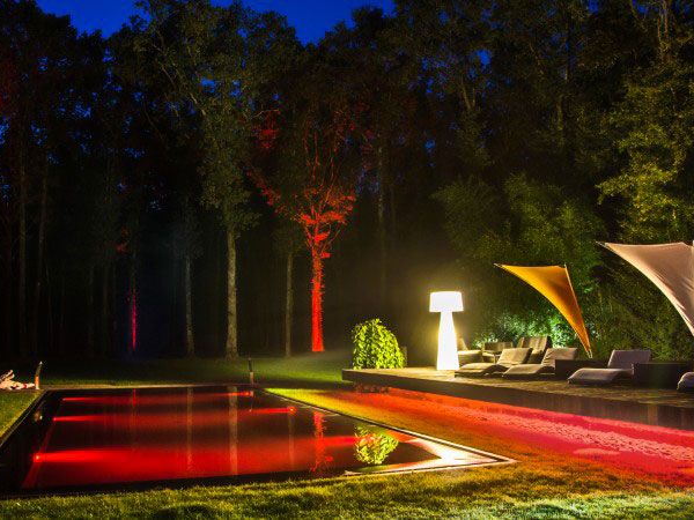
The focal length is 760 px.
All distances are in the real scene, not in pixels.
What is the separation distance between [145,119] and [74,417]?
22694mm

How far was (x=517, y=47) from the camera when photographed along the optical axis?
24.7 metres

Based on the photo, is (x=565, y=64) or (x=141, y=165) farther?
(x=141, y=165)

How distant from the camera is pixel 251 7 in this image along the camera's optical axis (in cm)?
2703

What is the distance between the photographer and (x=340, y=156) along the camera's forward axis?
30843 millimetres

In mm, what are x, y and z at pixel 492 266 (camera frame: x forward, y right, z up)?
(21073, 3992, -176)

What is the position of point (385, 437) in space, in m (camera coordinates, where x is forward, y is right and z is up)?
(8.77, 0.45, -2.05)

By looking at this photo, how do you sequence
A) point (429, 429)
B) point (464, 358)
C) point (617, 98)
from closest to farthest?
point (429, 429) < point (464, 358) < point (617, 98)

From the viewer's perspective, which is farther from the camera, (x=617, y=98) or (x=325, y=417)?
(x=617, y=98)

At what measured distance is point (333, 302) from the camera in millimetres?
36799

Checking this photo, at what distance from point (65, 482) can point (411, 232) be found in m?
26.2

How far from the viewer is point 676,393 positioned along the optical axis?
9464 mm

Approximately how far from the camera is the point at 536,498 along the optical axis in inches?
224

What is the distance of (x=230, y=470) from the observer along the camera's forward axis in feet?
22.4

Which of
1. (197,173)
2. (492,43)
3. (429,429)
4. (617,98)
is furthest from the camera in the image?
(197,173)

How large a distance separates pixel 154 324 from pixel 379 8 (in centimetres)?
2408

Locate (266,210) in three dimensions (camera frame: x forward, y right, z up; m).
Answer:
(34.45, -3.69, 2.25)

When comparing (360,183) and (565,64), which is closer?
(565,64)

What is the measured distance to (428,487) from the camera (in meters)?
6.01

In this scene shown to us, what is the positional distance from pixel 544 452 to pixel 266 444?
2.96 m

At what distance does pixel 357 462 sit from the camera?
7141 mm

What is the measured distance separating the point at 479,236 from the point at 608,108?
16.7 feet

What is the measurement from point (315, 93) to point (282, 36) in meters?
2.51
